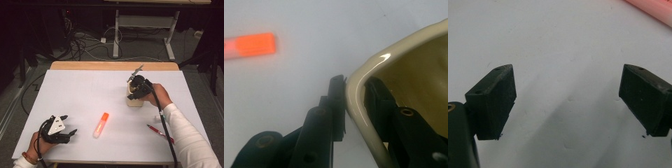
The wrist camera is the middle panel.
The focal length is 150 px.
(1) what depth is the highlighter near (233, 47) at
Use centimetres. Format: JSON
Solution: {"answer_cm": 18.1}
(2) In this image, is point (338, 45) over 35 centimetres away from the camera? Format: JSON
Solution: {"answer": false}
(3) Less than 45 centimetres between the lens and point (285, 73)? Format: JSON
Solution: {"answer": true}
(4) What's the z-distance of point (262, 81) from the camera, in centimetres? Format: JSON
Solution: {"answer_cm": 18.8}
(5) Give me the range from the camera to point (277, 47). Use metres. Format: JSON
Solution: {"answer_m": 0.193}
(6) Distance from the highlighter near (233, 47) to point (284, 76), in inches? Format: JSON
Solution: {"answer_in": 2.6}
